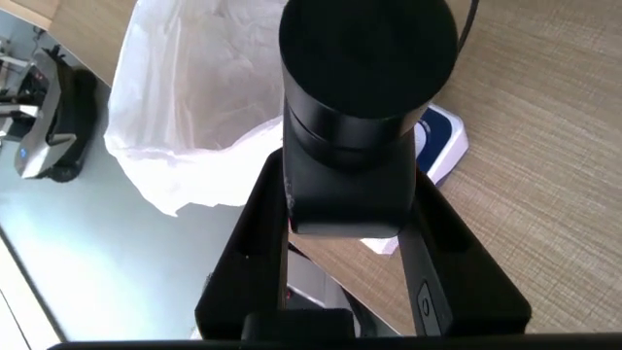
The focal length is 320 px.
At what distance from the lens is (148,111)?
1.152ft

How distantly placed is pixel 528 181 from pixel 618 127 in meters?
0.066

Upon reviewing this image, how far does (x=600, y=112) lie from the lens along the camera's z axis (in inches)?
8.90

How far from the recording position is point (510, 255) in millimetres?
240

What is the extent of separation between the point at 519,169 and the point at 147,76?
378mm

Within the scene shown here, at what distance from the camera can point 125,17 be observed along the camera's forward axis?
1.423ft

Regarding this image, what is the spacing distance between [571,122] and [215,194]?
29.1cm

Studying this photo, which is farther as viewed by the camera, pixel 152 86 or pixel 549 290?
pixel 152 86

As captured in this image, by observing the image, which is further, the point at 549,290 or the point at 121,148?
the point at 121,148

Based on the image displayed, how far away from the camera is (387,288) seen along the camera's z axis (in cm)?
27.7

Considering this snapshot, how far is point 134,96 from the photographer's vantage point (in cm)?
34.8

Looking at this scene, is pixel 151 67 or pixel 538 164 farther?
pixel 151 67

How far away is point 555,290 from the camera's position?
0.226 metres

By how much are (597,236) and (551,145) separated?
0.070 meters

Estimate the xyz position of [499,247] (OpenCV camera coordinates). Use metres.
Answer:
(0.146, 0.059, 0.244)

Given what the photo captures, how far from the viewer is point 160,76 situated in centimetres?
35.9

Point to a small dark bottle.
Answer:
(364, 96)

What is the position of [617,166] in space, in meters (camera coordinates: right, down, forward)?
(0.214, -0.003, 0.219)
